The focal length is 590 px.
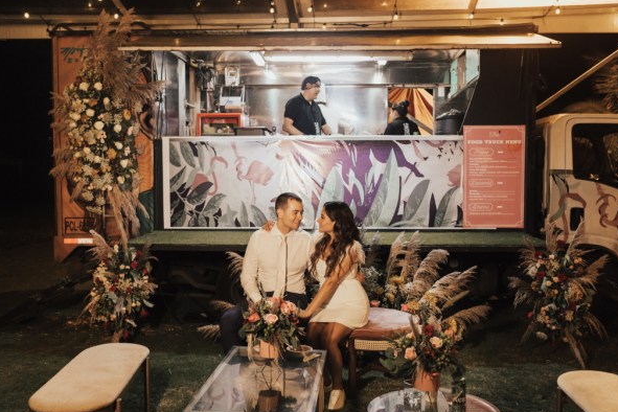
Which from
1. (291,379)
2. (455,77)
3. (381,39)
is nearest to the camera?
(291,379)

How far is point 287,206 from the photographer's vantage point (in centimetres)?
504

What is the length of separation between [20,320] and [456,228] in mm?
4946

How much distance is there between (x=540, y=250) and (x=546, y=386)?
4.91ft

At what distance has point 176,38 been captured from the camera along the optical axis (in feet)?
20.3

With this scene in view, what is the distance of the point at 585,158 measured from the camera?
6.49 m

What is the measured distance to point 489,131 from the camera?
6641 millimetres

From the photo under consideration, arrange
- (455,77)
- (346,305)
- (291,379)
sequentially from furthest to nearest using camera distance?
1. (455,77)
2. (346,305)
3. (291,379)

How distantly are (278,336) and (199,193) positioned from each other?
3.31 m

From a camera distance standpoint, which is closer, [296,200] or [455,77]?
[296,200]

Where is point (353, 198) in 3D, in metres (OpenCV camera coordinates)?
(0.52, -0.09, 6.82)

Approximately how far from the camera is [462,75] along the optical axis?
910 cm

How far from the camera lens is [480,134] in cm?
665

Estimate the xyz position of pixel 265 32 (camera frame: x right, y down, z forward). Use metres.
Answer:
(-0.47, -1.86, 6.32)

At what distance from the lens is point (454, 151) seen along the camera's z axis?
673 centimetres

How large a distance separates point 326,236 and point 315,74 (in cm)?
598

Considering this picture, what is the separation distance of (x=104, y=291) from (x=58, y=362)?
29.6 inches

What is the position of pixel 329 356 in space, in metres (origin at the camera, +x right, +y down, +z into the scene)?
(0.16, 1.16, 4.52)

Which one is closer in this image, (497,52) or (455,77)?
(497,52)

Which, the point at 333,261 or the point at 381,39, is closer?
the point at 333,261

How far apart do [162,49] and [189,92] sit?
10.2ft

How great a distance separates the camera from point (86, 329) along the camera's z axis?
636 cm

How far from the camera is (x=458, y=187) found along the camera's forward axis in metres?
6.74
